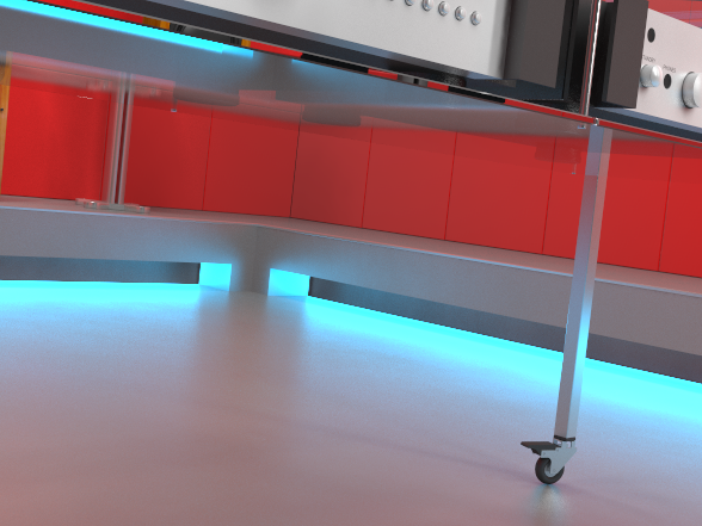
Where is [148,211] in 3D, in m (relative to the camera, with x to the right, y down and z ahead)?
(-0.72, -0.18, 3.84)

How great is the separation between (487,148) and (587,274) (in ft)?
1.78

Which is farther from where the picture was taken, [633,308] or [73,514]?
[633,308]

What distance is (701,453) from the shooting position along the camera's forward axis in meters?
1.94

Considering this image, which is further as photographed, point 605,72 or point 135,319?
point 135,319

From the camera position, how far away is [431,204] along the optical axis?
438 centimetres

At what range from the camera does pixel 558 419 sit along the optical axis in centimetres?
161

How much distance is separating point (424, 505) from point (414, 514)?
0.05 metres

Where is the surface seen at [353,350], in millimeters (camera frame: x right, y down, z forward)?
(9, 228, 2774)

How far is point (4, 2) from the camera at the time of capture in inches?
16.9

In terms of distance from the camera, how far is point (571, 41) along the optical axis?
2.43 feet

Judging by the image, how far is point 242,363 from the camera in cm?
241

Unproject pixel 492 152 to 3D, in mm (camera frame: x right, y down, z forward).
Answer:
(158, -124, 1171)

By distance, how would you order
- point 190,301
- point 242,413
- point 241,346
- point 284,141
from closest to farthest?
point 242,413 → point 241,346 → point 190,301 → point 284,141

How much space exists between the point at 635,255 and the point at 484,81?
10.2 feet

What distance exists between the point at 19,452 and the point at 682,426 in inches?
52.6

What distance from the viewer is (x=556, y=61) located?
675mm

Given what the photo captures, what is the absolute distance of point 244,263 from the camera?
12.8 ft

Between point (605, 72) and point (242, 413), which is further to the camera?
point (242, 413)

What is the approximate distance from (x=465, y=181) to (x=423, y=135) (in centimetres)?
327

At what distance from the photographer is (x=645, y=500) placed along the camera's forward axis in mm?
1575

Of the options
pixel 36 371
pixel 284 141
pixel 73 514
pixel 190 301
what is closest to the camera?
pixel 73 514

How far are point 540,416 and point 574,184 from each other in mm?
1876
